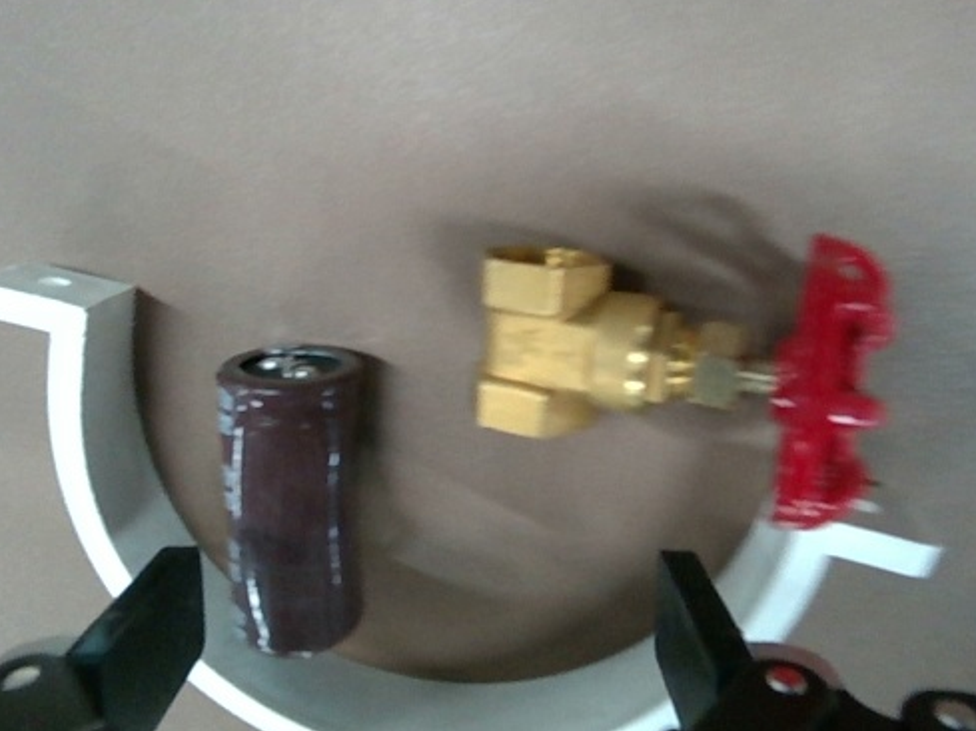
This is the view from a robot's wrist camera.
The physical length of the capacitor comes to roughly seven centimetres.
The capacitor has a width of three centimetres.
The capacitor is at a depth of sixteen centimetres.
